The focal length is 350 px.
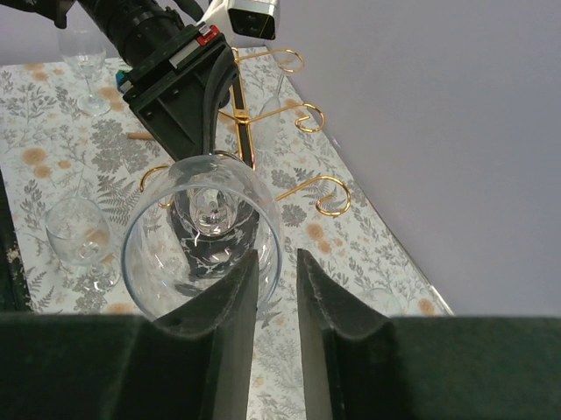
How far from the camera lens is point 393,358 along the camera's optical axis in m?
0.041

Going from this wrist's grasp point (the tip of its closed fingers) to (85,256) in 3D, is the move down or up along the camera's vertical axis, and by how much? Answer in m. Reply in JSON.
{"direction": "down", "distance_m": 0.055}

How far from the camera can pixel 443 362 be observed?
3.2 centimetres

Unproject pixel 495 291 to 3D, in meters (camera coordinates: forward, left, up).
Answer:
(0.658, -0.415, -0.151)

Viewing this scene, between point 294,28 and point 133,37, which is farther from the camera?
point 294,28

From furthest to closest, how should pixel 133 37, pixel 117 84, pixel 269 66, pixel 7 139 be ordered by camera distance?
pixel 269 66
pixel 117 84
pixel 7 139
pixel 133 37

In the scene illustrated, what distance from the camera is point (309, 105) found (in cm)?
89.8

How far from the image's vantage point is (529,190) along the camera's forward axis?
55.6 cm

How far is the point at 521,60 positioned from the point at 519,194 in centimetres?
21.1

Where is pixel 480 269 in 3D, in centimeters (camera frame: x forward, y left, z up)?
(67.3, -39.4, -10.9)

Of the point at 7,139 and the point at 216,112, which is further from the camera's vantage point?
the point at 7,139

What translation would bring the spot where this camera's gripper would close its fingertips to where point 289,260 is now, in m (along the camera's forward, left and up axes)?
(0.551, -0.019, -0.075)

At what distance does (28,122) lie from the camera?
2.247ft

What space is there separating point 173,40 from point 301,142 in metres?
0.616

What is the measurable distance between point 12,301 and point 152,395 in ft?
2.103

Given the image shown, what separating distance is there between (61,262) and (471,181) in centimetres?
73.9

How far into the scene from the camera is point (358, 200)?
833 millimetres

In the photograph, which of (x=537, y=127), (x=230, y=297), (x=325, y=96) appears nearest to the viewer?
(x=230, y=297)

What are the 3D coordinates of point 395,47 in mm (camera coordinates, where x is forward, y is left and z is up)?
(684, -230, 333)

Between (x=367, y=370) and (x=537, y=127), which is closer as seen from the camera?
(x=367, y=370)

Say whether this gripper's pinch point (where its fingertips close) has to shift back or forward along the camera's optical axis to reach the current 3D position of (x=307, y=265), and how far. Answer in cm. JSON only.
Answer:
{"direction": "back", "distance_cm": 2.6}

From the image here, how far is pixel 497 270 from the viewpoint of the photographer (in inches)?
25.35

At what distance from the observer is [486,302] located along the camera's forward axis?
681 millimetres

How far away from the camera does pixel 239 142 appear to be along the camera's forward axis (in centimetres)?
45.2

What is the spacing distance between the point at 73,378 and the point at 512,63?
0.669 m

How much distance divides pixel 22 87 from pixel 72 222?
35.0cm

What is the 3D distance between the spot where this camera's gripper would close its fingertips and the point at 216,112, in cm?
21.1
